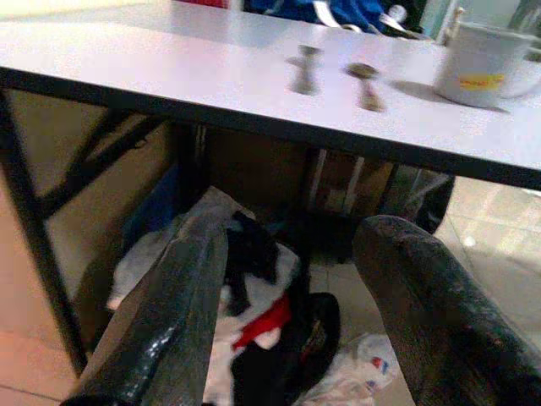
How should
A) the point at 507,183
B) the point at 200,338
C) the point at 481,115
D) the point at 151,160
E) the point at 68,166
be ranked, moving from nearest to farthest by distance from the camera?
1. the point at 200,338
2. the point at 507,183
3. the point at 481,115
4. the point at 68,166
5. the point at 151,160

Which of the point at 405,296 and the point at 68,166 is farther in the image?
the point at 68,166

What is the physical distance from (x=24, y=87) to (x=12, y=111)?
95mm

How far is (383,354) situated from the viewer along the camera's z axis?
0.826 m

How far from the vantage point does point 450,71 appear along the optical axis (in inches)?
15.80

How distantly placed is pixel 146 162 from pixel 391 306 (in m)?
0.829

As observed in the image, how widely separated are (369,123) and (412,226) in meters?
0.233

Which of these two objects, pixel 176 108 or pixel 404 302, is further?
pixel 176 108

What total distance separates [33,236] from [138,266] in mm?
226

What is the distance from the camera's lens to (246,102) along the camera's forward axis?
305 mm

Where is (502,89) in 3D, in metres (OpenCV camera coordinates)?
(0.260, -0.123, 0.381)

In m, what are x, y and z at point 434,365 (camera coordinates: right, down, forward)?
(0.031, 0.031, 0.064)

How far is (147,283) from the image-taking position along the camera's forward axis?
66 millimetres

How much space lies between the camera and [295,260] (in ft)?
2.637

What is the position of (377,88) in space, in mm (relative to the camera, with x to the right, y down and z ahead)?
(122, -127, 389)

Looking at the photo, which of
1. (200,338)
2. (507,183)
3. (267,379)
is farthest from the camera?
(267,379)

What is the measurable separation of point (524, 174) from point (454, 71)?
179mm

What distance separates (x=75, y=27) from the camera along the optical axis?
0.472m

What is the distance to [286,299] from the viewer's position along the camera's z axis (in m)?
0.739

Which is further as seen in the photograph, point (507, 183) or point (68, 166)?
point (68, 166)

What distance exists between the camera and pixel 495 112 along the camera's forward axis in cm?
35.9

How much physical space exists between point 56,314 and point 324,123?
1.894ft

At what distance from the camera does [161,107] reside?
0.994ft
